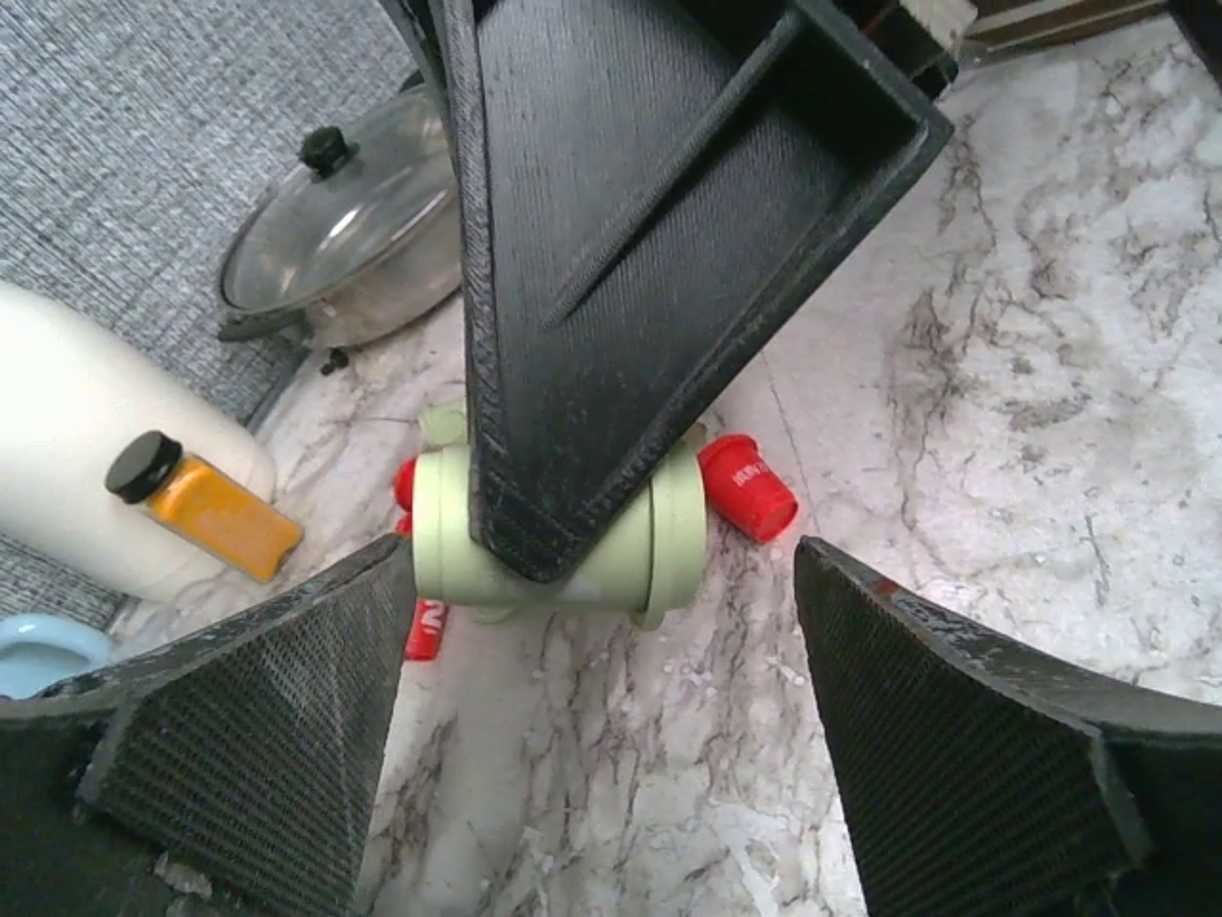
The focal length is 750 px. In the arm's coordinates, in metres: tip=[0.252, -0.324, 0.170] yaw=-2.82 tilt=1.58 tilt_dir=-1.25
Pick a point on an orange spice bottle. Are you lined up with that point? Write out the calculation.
Orange spice bottle: at (193, 497)
Going straight down, the gripper lands at: (800, 785)
Offset right in the image ≈ -0.300 m
Offset up in the image ≈ 0.174 m
Image right, in the arm's axes = (cos(yaw), sin(yaw)) = (cos(-2.82), sin(-2.82)) = (-0.949, -0.316)
Image up, in the arm's axes = (-sin(yaw), cos(yaw)) = (0.316, -0.949)
Move = offset right * image right + offset up * image up = -0.300 * (-0.949, -0.316) + 0.174 * (0.316, -0.949) = (0.340, -0.070) m
Goal = tip + move = (0.252, -0.324) + (0.340, -0.070) = (0.592, -0.394) m
Length of the move = sqrt(0.340^2 + (-0.070)^2) = 0.347 m
Lined up (within 0.02 m)? 0.347 >= 0.02, so no
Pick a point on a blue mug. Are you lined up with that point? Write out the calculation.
Blue mug: at (44, 648)
Going straight down, the gripper lands at: (800, 785)
Offset right in the image ≈ -0.417 m
Offset up in the image ≈ 0.114 m
Image right, in the arm's axes = (cos(yaw), sin(yaw)) = (cos(-2.82), sin(-2.82)) = (-0.949, -0.316)
Image up, in the arm's axes = (-sin(yaw), cos(yaw)) = (0.316, -0.949)
Move = offset right * image right + offset up * image up = -0.417 * (-0.949, -0.316) + 0.114 * (0.316, -0.949) = (0.432, 0.024) m
Goal = tip + move = (0.252, -0.324) + (0.432, 0.024) = (0.684, -0.300) m
Length of the move = sqrt(0.432^2 + 0.024^2) = 0.433 m
Lined up (within 0.02 m)? 0.433 >= 0.02, so no
